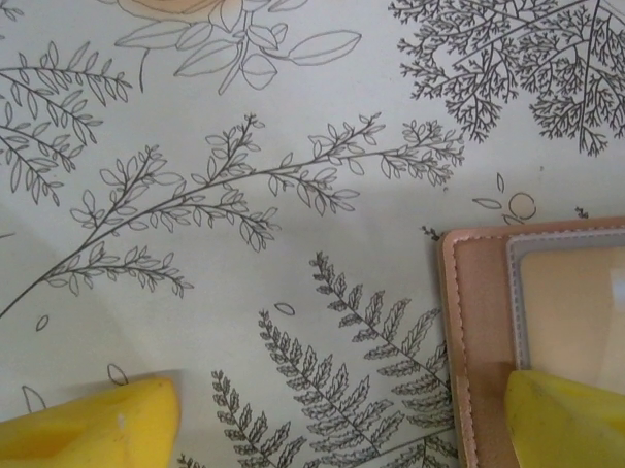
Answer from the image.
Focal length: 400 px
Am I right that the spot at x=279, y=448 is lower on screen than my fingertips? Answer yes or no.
yes

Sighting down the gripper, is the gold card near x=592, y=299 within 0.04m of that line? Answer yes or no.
no

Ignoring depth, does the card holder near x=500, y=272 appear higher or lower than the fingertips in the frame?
higher

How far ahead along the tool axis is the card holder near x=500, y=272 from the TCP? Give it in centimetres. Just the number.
1.7

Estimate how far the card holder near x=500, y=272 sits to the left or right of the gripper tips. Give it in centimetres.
3.9 right

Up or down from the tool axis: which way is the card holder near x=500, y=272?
up

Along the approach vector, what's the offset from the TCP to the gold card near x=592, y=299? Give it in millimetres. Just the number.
13

